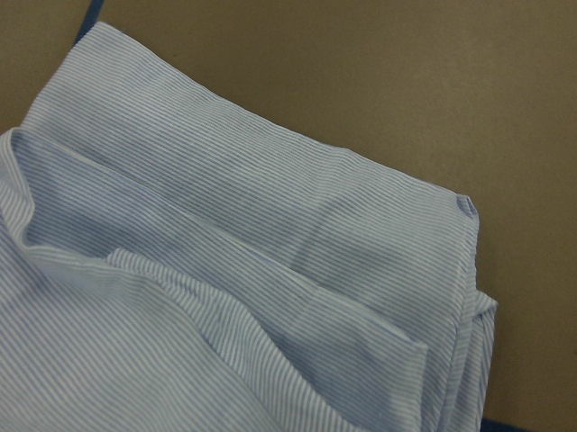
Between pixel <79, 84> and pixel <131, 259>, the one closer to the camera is pixel <131, 259>.
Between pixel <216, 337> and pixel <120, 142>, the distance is 5.5 in.
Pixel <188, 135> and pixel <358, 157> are 4.2 in apart.
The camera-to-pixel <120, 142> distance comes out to 10.4 in.
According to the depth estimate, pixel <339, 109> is 11.0 in from the camera.
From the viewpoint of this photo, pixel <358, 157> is 10.4 in away.
